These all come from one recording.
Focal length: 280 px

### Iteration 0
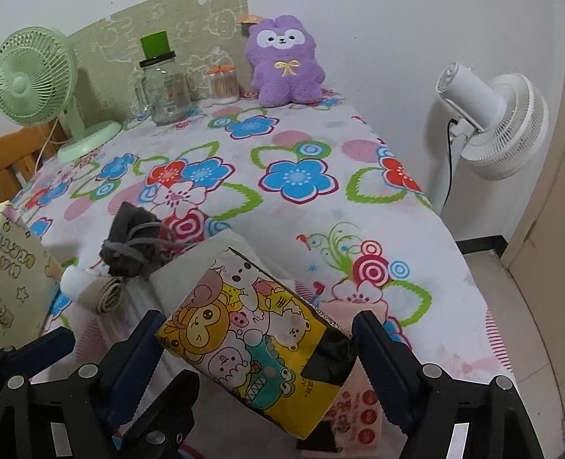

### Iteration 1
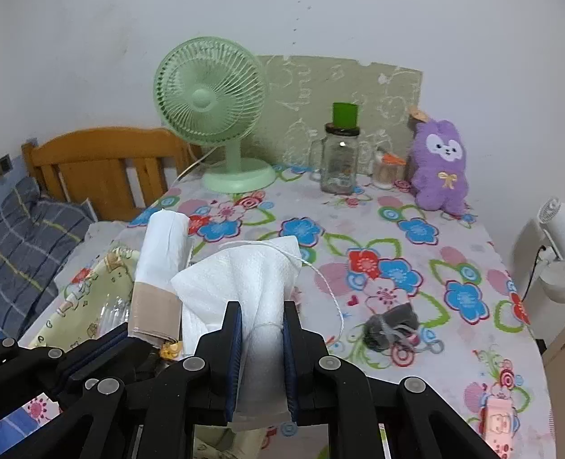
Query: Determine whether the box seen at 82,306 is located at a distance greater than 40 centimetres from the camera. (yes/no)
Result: no
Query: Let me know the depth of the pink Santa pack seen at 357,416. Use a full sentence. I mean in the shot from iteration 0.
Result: From where the picture was taken, the pink Santa pack seen at 357,416 is about 11.3 centimetres away.
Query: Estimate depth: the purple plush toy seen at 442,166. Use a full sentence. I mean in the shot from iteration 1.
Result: Relative to the camera, the purple plush toy seen at 442,166 sits at a depth of 50.0 centimetres.
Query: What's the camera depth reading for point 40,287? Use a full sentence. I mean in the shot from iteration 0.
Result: Seen from the camera, point 40,287 lies at a depth of 16.8 centimetres.
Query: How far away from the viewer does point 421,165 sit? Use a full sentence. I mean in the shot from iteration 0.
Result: From where the picture was taken, point 421,165 is about 74.1 centimetres away.
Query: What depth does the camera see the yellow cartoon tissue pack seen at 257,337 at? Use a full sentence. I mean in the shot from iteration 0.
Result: Seen from the camera, the yellow cartoon tissue pack seen at 257,337 lies at a depth of 9.5 centimetres.
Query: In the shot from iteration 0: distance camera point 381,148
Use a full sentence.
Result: Point 381,148 lies at roughly 32.6 centimetres from the camera.
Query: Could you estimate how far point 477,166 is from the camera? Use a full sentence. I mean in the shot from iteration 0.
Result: Looking through the camera, point 477,166 is about 49.8 centimetres away.
